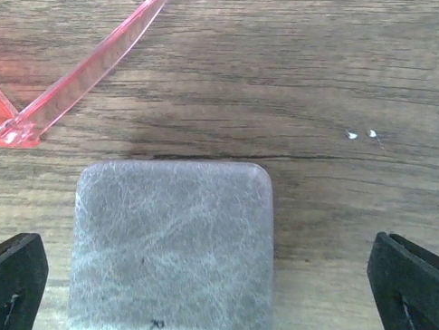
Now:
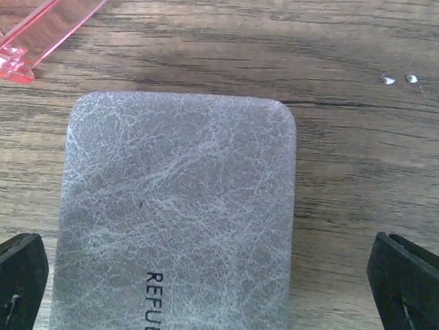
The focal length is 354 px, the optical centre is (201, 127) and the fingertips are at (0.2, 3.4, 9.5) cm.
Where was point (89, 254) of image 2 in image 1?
[98, 306]
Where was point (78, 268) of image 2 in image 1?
[89, 319]
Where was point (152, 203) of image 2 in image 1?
[152, 259]
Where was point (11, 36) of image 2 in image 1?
[24, 115]
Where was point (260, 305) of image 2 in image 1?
out of view
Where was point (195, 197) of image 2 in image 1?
[190, 253]
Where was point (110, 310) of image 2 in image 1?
out of view
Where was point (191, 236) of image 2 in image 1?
[187, 286]
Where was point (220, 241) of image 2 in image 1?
[212, 290]
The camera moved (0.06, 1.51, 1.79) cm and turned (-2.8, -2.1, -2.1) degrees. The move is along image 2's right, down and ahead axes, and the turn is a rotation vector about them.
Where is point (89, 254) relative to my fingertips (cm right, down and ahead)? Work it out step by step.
Match in image 1: (98, 306)
Lens distortion: small
Without the rotation = (98, 306) rotated by (2.8, 2.1, 2.1) degrees = (108, 280)
Parallax in y = 280 - 254 = 26 px
Pixels from centre = 280 - 127 = 153 px
Depth = (focal length * move down - pixels from centre * move ahead) / parallax = (354 * 1.51 - 153 * 1.79) / 26 = (534.54 - 273.87) / 26 = 260.67 / 26 = 10.0 cm
Right of the camera = (x - centre x) * depth / focal length = (89 - 201) * 10.0 / 354 = -3.2 cm
Down from the camera = (y - centre y) * depth / focal length = (254 - 127) * 10.0 / 354 = 3.6 cm
From the fingertips = (right, down, depth) - fingertips = (-3.2, 3.6, 10.0) - (0.2, 3.4, 9.5) = (-3.4, 0.2, 0.5) cm
If I closed now, would that point be between the fingertips? maybe
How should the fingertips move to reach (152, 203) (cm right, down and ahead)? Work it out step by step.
Match in image 1: (152, 259)
Lens distortion: small
Without the rotation = (152, 259) rotated by (2.8, 2.1, 2.1) degrees = (161, 237)
Parallax in y = 237 - 203 = 34 px
Pixels from centre = 237 - 127 = 110 px
Depth = (focal length * move down - pixels from centre * move ahead) / parallax = (354 * 1.51 - 110 * 1.79) / 34 = (534.54 - 196.9) / 34 = 337.64 / 34 = 9.9 cm
Right of the camera = (x - centre x) * depth / focal length = (152 - 201) * 9.9 / 354 = -1.4 cm
Down from the camera = (y - centre y) * depth / focal length = (203 - 127) * 9.9 / 354 = 2.1 cm
From the fingertips = (right, down, depth) - fingertips = (-1.4, 2.1, 9.9) - (0.2, 3.4, 9.5) = (-1.6, -1.3, 0.4) cm
If I closed now, would that point be between the fingertips? maybe
